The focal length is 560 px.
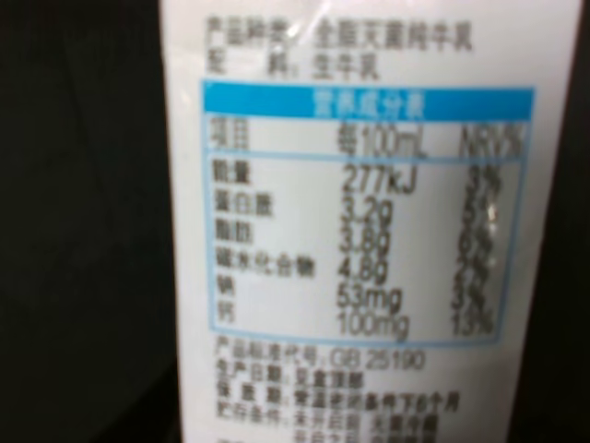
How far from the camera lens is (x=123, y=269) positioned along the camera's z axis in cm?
25.2

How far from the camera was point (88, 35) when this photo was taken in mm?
247

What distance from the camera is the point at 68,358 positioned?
25.0cm

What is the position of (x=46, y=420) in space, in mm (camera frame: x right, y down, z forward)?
(-110, 89, 251)

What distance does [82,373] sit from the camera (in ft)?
0.824

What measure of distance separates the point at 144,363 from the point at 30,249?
7.1 centimetres

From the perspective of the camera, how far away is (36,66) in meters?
0.245

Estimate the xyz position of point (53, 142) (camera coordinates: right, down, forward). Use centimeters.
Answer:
(-10.6, -3.3, 24.7)

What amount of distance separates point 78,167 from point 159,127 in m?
0.040

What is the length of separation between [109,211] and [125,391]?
0.266ft

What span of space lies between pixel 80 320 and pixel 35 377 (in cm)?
3.1

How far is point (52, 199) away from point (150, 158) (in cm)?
4.6

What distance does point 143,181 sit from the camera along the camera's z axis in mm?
251

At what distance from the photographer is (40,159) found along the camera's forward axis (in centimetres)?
24.7

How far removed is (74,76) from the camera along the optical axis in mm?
247

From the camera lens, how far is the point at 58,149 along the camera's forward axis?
0.248 meters

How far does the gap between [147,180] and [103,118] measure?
3.3 cm

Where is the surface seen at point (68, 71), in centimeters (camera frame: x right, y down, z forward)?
(-9.8, -6.4, 24.7)
